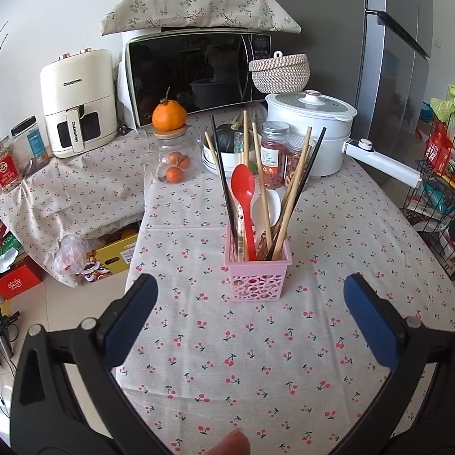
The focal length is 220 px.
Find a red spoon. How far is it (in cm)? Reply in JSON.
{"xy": [242, 177], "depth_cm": 24.1}
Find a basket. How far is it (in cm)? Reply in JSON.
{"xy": [278, 75], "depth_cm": 47.9}
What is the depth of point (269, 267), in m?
0.249
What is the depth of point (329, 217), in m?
0.442
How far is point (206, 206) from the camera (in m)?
0.460
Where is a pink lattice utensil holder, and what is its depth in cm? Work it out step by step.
Position in the image: (256, 281)
Opposite edges: (224, 264), (288, 266)
Apparent size = √((288 − 224)² + (266 − 264)²) = 64 px
Actual size ≈ 7.3 cm
Distance = focal length × actual size / apparent size = 220 × 7.3 / 64 = 25.1 cm
